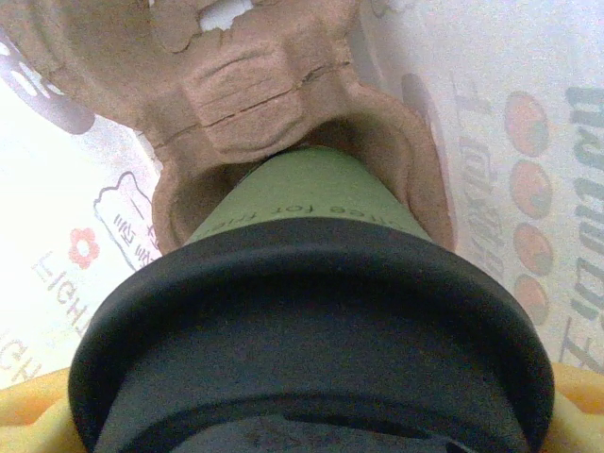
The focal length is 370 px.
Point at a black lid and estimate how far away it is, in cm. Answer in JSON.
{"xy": [311, 330], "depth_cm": 5.0}
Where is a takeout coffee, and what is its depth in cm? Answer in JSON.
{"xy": [311, 202], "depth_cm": 7.2}
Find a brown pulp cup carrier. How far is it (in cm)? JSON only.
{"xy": [256, 85], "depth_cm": 12.3}
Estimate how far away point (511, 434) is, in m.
0.053
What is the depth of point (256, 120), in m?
0.128
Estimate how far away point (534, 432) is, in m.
0.065
